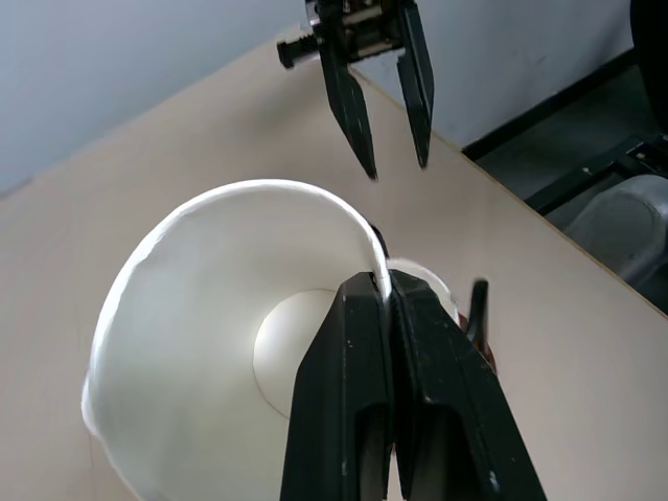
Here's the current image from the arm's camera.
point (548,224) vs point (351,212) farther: point (548,224)
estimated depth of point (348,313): 7.2 centimetres
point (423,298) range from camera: 7.6 centimetres
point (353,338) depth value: 6.7 centimetres
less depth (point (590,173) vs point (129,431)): point (129,431)
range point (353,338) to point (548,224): 30.2 centimetres
